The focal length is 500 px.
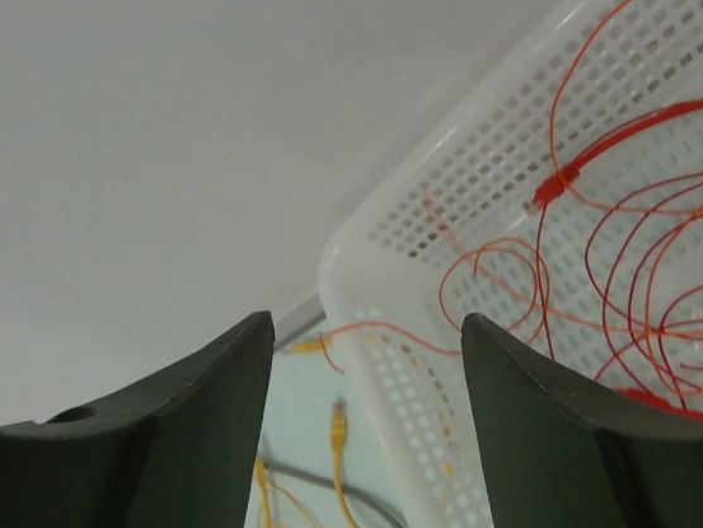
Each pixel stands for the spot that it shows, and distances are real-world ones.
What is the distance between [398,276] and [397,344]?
5.5 centimetres

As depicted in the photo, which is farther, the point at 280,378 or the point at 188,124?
the point at 280,378

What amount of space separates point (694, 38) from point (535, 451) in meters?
0.313

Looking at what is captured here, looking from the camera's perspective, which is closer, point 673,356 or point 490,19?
point 490,19

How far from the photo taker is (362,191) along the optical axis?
375 millimetres

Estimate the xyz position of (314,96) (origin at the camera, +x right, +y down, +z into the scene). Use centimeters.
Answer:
(-2.0, -9.4, 27.8)

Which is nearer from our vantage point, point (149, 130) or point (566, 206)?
point (149, 130)

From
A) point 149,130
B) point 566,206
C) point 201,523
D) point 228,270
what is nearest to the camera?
point 201,523

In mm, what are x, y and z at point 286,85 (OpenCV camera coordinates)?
(-34, -95, 265)

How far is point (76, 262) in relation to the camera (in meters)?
0.341

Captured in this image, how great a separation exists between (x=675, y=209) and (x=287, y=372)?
386 mm

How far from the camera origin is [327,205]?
14.88 inches

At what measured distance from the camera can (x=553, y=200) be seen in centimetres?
34.9

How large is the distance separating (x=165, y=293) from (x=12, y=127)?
19.9cm

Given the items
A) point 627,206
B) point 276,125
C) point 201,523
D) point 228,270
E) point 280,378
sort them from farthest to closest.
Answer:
point 280,378 > point 228,270 > point 627,206 > point 276,125 > point 201,523

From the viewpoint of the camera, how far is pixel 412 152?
320 mm

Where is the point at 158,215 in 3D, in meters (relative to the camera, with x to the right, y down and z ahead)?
(-0.124, -0.031, 0.325)

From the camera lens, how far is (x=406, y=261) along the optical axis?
1.250 feet

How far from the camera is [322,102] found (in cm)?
28.4

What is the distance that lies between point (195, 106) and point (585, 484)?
24.9 cm

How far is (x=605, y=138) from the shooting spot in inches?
12.84

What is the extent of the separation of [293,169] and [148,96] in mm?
106

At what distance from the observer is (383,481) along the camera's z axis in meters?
0.429
